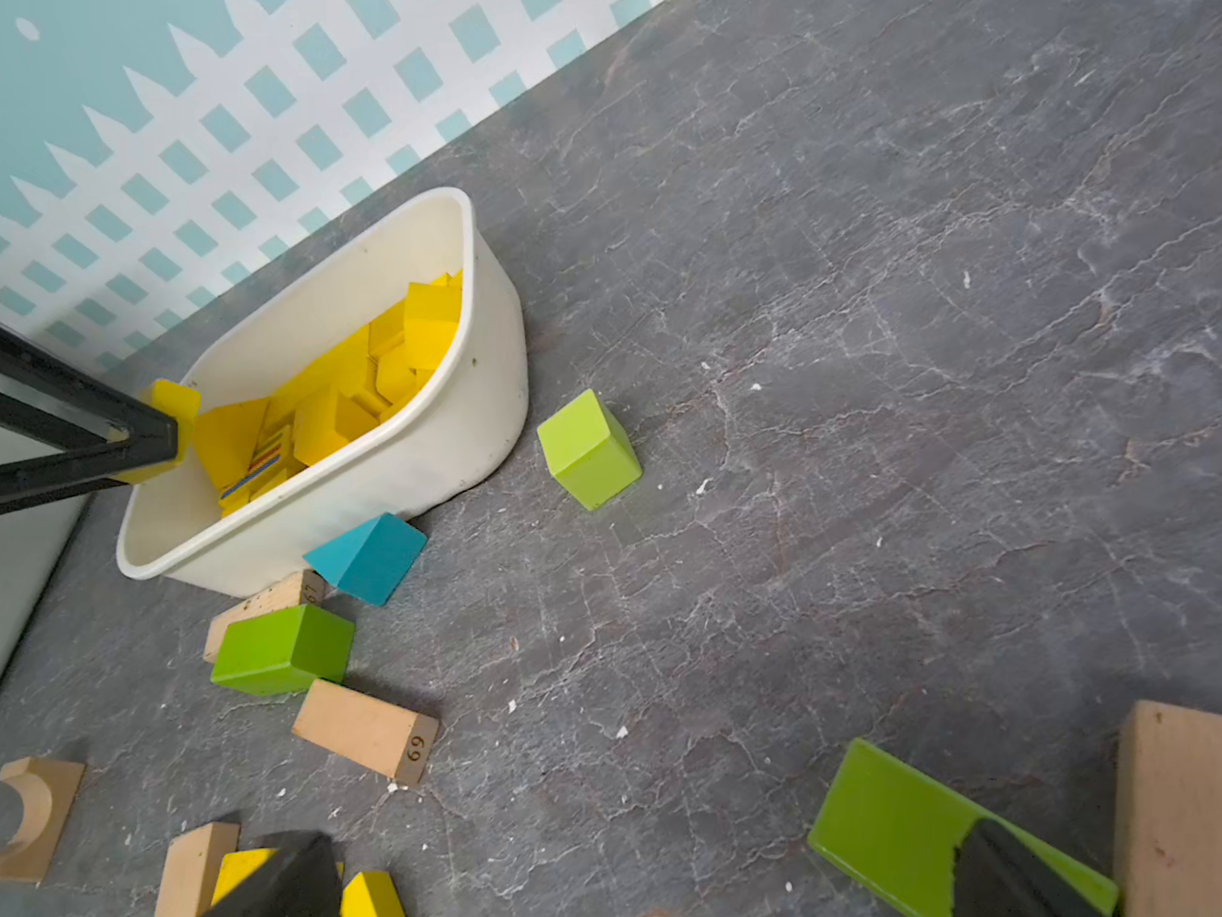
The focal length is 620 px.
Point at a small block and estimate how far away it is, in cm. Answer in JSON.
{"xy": [286, 649], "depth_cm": 28.9}
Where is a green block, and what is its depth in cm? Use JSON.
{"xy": [588, 448], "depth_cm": 25.3}
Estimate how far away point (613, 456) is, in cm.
25.8
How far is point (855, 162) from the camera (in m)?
0.30
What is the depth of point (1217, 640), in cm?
16.1
